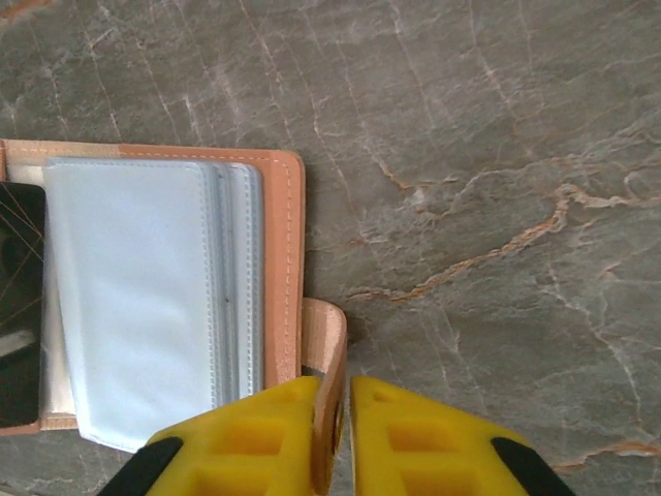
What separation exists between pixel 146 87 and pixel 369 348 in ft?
0.33

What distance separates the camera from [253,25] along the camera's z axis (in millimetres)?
106

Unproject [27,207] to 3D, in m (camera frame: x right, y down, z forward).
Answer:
(-0.097, -0.012, 0.126)

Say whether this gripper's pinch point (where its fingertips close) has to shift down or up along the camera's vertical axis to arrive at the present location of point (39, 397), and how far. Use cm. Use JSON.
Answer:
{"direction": "down", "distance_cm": 1.9}

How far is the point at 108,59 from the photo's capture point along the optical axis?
11.9 centimetres

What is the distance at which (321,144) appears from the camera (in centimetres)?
10.7

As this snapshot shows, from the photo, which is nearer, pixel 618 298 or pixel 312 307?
pixel 618 298

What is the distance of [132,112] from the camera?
4.76 inches

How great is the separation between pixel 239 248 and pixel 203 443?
57 millimetres

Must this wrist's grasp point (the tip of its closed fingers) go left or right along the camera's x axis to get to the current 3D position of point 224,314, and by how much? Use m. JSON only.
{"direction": "left", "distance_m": 0.031}

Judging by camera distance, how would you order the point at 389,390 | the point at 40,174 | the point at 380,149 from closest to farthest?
the point at 389,390 → the point at 380,149 → the point at 40,174

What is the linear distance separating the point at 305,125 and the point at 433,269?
51 mm

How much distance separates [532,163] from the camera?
9.5cm

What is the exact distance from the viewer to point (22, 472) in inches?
6.76

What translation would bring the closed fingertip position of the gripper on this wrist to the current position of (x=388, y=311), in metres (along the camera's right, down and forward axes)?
(0.015, -0.017, 0.019)

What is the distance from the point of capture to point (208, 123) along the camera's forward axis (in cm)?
11.5

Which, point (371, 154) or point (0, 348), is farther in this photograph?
point (0, 348)

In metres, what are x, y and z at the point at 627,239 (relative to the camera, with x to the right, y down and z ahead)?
(0.068, -0.001, 0.093)

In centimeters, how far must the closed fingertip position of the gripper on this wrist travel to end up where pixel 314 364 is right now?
2.7

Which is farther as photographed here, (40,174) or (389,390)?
(40,174)

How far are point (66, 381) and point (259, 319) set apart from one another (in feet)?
0.27

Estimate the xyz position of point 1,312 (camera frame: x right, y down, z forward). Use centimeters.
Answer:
(-10.6, 2.2, 12.7)

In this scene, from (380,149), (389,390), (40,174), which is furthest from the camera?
(40,174)

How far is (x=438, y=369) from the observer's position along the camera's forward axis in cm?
11.2

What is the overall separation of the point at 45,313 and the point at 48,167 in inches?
1.98

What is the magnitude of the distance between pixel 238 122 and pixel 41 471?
17.0 cm

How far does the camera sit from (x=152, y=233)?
11.3 cm
